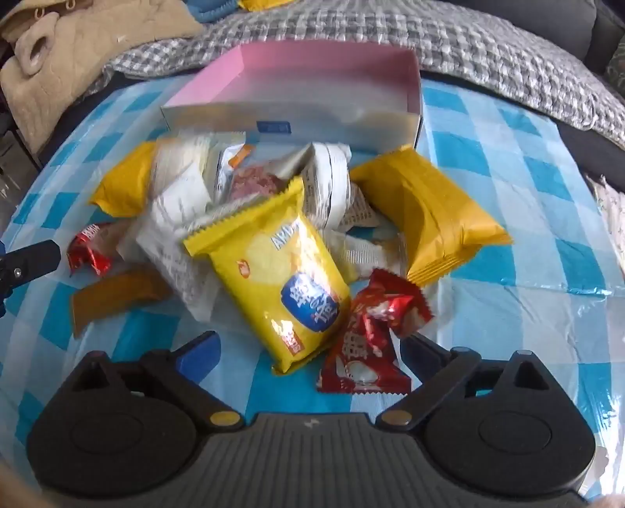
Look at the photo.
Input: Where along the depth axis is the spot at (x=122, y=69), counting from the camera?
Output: It's about 14.8 in away.
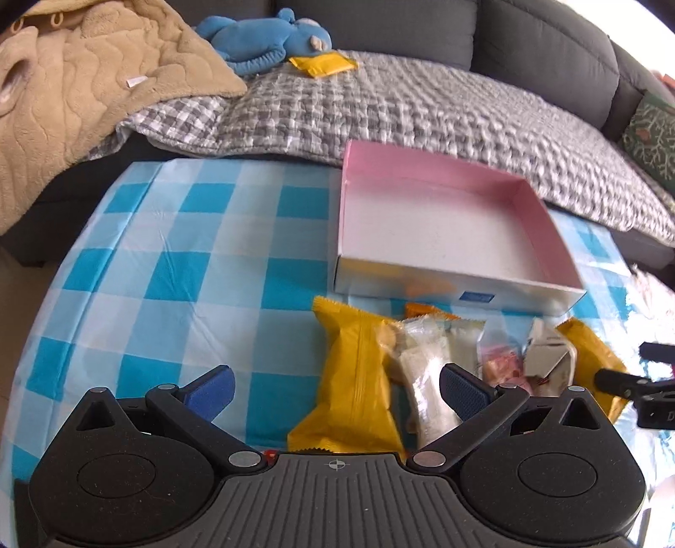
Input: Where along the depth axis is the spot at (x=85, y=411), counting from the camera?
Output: It's about 2.6 in away.
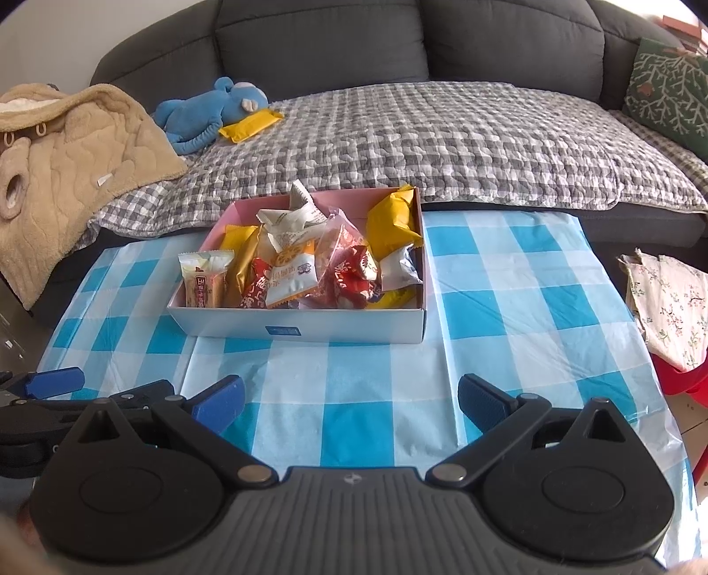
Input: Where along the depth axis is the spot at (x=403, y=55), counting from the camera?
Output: It's about 27.2 in away.
